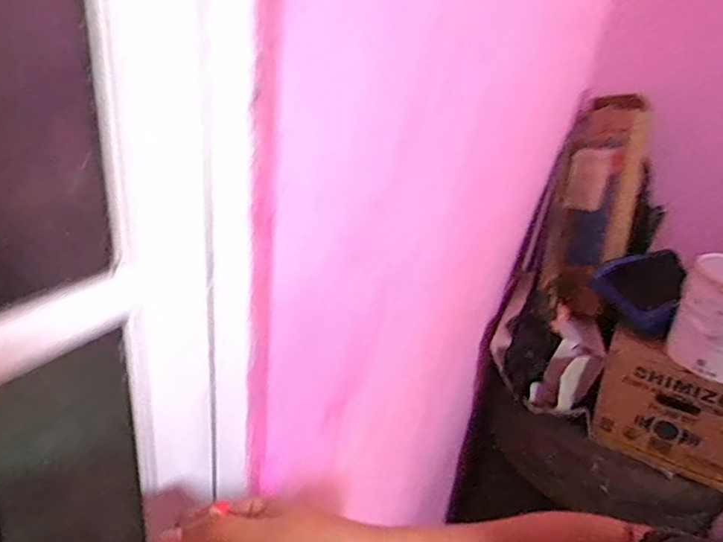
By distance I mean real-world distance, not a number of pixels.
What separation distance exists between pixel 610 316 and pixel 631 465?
344 mm

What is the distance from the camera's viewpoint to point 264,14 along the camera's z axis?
0.353 m

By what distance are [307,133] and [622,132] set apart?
0.776 metres

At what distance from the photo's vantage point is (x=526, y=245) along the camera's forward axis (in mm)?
1420

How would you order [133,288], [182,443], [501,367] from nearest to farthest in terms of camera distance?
[133,288] → [182,443] → [501,367]

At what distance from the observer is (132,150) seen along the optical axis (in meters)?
0.310

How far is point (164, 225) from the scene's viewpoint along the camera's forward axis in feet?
1.135

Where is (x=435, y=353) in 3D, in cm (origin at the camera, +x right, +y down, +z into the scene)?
(18.7, 21.0, 141.4)

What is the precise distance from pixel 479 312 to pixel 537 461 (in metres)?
0.391

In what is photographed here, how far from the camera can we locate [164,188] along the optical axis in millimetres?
337

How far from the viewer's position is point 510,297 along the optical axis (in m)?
1.347

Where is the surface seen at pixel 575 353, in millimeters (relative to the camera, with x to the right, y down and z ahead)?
(491, 189, 1281)

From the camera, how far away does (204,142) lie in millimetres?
353

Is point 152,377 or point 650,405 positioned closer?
point 152,377

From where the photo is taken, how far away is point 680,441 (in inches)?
47.73

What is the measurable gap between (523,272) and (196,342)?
114.5 centimetres

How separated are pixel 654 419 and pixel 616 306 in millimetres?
258

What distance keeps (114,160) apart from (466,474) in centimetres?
132.3

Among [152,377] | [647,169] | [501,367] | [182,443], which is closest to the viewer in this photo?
[152,377]

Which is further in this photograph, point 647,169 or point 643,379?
point 647,169

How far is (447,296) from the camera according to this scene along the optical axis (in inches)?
55.05

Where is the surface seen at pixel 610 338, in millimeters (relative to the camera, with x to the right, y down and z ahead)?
(564, 153, 1263)

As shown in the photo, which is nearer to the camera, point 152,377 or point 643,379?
point 152,377
